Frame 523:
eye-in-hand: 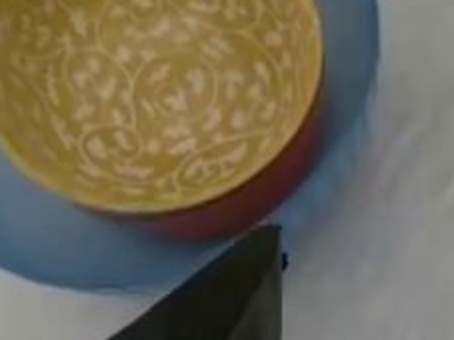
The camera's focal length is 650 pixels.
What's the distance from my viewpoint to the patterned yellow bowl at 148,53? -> Approx. 24.3 cm.
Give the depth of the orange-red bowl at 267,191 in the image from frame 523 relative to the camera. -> Approx. 20.7 cm.
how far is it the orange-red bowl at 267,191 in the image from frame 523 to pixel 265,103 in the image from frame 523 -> Approx. 3.0 cm.
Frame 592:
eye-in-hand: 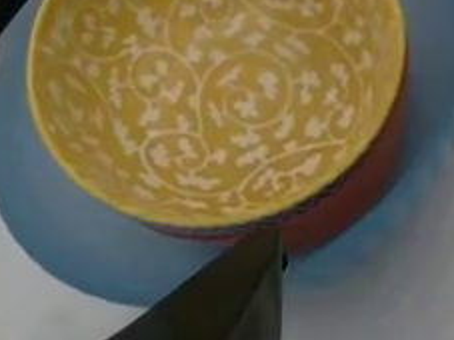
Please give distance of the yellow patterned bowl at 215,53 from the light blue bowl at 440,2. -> Approx. 7.6 cm.
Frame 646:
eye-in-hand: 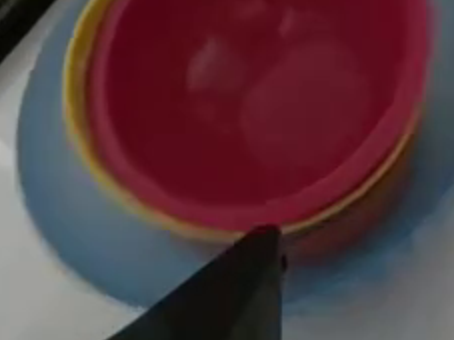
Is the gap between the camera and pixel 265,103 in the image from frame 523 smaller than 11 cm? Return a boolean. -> False
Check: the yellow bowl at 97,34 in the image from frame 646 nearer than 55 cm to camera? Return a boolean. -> True
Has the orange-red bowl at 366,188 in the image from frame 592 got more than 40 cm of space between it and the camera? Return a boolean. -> False
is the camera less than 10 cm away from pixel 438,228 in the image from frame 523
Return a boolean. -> False
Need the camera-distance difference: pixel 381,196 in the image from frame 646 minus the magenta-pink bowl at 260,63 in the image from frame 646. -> Approx. -4.5 cm.
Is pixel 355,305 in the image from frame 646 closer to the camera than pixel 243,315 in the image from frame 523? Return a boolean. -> False
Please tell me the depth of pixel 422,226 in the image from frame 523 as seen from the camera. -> Approx. 25.0 cm.
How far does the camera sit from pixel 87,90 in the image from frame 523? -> Approx. 24.1 cm.
